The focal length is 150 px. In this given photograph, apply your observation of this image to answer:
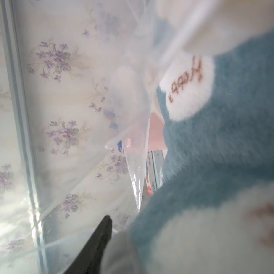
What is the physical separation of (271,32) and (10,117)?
60.3cm

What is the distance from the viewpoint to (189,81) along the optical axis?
0.262 ft

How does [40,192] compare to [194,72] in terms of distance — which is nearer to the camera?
[194,72]

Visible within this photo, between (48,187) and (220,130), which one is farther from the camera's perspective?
(48,187)

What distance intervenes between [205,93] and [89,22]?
573 millimetres

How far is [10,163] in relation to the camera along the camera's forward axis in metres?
0.486

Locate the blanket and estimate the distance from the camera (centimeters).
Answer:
(253, 133), 5.5 centimeters

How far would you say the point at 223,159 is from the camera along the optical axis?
6.4 cm

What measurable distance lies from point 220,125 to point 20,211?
0.643 metres

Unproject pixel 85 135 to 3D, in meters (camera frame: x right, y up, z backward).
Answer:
(-0.173, 0.004, -0.529)

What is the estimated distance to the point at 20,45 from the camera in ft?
1.492

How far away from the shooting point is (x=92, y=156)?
21.24 inches

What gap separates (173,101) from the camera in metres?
0.095

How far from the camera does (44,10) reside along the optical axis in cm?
46.8

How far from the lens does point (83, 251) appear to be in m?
0.069

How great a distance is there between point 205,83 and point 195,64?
0.039 ft

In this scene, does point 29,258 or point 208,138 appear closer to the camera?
point 208,138

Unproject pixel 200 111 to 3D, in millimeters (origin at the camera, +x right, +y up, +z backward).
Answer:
(31, 11, -74)
